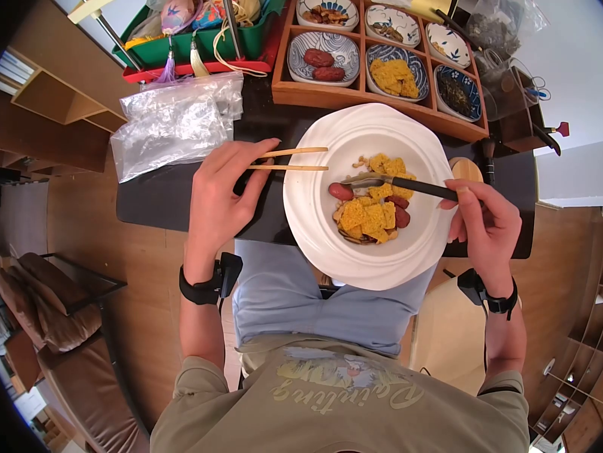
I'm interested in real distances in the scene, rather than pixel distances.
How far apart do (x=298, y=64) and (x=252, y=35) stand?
0.257ft

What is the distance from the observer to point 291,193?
0.247m

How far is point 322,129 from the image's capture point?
0.803 feet

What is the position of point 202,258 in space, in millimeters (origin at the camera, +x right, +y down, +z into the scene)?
(-117, 38, 254)

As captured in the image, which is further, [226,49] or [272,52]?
[272,52]

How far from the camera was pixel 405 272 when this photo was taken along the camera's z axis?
10.05 inches

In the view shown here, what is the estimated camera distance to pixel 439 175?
25.3 cm

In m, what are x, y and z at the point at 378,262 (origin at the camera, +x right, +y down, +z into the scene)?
(0.088, 0.041, 0.255)

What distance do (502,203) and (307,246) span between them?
215mm

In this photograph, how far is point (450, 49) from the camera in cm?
26.7

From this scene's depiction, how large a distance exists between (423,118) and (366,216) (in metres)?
0.157

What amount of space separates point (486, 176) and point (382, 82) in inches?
9.39

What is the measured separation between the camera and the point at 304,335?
0.424 metres

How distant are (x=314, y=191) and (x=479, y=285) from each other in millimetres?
267

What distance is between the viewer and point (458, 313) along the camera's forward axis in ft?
1.898

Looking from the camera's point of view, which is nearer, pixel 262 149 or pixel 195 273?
pixel 262 149

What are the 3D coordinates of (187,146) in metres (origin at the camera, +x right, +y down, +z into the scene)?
(-0.154, -0.105, 0.269)

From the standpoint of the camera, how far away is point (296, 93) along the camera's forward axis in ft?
0.803

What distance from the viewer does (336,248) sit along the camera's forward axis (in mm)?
254

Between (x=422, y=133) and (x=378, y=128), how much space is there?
6.1 cm
